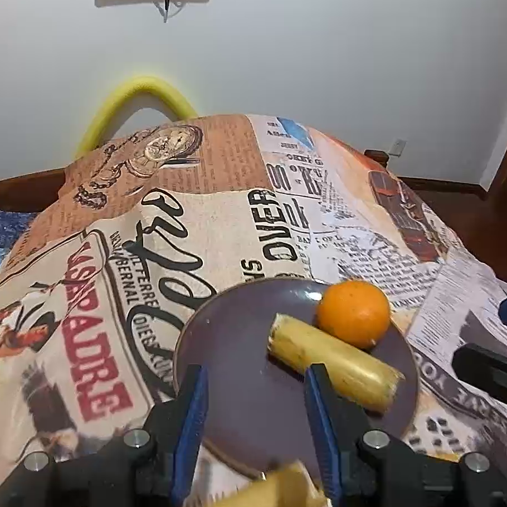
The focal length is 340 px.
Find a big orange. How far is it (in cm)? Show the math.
Position in the image: (351, 311)
Endpoints: (323, 295), (387, 327)
Span in the image = sqrt((387 - 323)^2 + (327 - 295)^2) = 72 px
Actual span ≈ 6.0 cm
Depth = focal length * actual span / span in the image = 340 * 6.0 / 72 = 28.3 cm
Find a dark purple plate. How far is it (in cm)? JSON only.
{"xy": [256, 427], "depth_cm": 22.6}
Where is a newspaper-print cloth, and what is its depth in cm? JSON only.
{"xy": [175, 213], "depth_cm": 39.2}
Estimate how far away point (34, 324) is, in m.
0.269
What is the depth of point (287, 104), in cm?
131.0
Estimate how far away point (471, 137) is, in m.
1.654
